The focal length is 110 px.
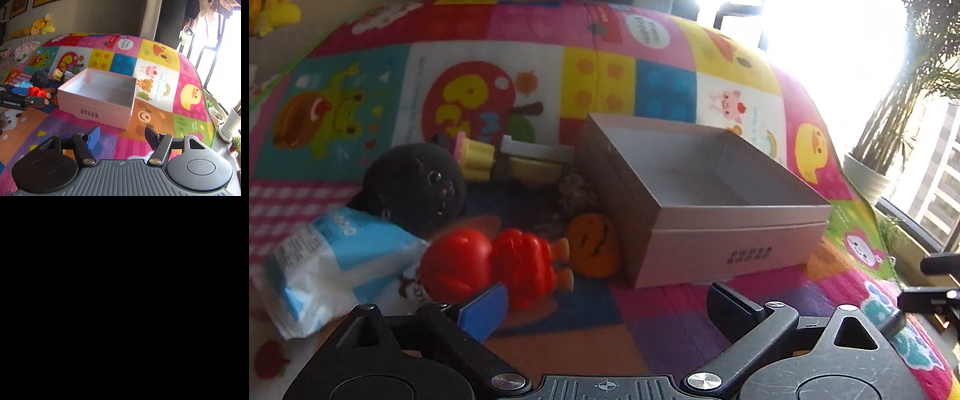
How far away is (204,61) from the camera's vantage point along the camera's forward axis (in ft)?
7.36

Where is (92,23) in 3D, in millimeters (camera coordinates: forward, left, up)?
(1072, 339, 917)

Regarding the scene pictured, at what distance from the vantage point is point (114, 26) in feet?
3.55

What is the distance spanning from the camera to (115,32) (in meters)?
1.12

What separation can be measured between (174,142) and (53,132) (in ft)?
0.82

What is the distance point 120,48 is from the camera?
18.08 inches

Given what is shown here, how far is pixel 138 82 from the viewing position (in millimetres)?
458

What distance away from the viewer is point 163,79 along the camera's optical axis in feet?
1.47

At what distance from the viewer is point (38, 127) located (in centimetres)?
21.8

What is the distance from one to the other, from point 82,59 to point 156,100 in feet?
1.22

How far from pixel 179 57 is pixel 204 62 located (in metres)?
2.66

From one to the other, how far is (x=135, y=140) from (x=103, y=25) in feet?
4.26

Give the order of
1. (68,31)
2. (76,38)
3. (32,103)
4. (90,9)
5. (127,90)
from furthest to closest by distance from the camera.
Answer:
(68,31), (90,9), (76,38), (127,90), (32,103)

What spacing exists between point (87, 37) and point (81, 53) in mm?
112

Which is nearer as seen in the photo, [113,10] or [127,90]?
[127,90]

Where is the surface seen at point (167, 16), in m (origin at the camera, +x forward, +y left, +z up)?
(0.709, -0.399, 0.730)

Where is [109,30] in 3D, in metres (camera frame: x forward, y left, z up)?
(1.112, 0.145, 0.821)

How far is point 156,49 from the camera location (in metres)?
0.47

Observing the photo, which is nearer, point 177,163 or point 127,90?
point 177,163

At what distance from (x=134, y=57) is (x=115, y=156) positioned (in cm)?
39.1

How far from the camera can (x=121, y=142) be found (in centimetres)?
24.5

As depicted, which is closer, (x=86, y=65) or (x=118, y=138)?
(x=118, y=138)

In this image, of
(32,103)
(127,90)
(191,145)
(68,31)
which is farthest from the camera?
(68,31)
